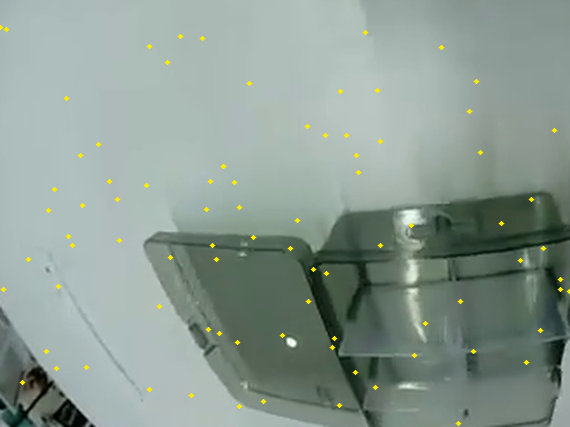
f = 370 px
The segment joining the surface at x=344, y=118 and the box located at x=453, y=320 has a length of 11.5 centimeters.
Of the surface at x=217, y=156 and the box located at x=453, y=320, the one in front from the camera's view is the box located at x=453, y=320.
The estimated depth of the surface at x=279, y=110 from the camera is 18.0 centimeters.
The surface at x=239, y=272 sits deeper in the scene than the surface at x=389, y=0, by 7.6 centimeters.
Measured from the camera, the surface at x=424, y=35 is 13.6 centimeters away.
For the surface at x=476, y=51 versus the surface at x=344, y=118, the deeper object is the surface at x=344, y=118.
